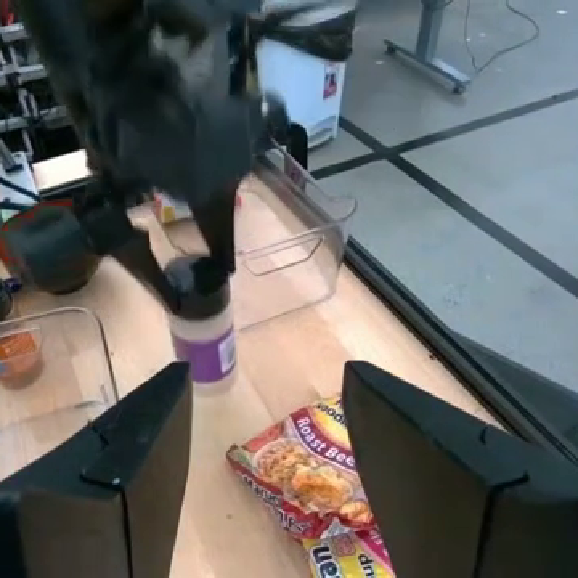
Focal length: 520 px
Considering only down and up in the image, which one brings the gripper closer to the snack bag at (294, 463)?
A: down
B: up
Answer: A: down
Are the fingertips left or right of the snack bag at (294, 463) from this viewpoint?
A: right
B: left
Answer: B: left
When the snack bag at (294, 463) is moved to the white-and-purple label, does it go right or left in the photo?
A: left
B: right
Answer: A: left
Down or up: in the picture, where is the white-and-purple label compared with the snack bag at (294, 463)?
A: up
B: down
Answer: A: up
